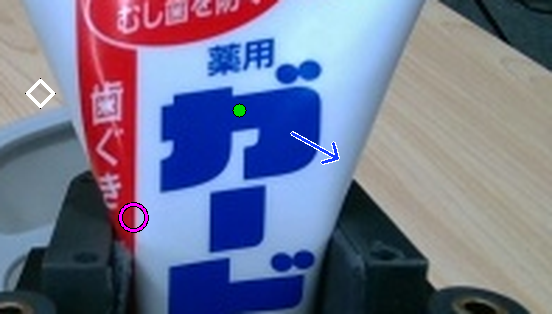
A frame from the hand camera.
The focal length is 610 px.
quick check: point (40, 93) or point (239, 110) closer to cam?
Point (239, 110)

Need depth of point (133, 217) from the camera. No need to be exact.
7 cm

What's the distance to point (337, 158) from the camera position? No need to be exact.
8 cm

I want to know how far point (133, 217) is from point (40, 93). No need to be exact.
26 cm

